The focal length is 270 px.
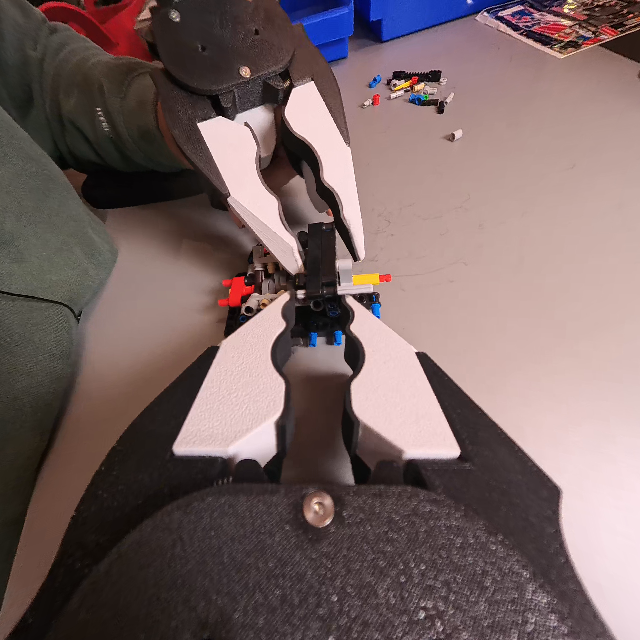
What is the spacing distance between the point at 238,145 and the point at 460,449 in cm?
16.8

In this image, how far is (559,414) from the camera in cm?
13.5

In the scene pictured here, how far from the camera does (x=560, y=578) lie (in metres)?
0.04

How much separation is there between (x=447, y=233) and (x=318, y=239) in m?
0.11

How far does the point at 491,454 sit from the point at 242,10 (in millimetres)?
226

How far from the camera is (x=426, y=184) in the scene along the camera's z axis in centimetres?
23.1

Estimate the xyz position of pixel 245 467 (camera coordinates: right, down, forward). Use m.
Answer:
(-0.016, 0.032, 0.059)

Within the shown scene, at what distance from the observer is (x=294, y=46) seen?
0.15 metres

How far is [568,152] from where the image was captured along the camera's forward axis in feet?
0.72

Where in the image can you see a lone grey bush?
[456,135]

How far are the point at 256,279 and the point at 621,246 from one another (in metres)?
0.23

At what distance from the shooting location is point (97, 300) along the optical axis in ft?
0.78

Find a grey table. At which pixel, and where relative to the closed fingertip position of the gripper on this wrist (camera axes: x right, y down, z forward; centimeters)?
(502,277), offset (12.0, -1.4, 2.5)

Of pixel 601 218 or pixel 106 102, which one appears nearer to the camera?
pixel 601 218

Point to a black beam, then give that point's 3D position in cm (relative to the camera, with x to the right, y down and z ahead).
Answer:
(316,256), at (-0.2, -3.6, 15.0)

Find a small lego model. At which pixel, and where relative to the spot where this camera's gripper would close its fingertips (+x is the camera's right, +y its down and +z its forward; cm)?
(313, 311), offset (-0.4, 1.0, 0.6)

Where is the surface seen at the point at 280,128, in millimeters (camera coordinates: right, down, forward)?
(-26, -125, 175)

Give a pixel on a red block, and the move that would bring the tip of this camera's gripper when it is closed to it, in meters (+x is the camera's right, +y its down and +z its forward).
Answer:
(239, 289), offset (-0.053, -0.005, 0.022)

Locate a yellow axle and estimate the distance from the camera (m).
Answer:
(365,278), 0.158 m

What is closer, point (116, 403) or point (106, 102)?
point (116, 403)

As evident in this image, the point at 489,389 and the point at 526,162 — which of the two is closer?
the point at 489,389

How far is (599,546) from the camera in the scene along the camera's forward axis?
0.11 m

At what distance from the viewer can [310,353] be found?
0.576 ft
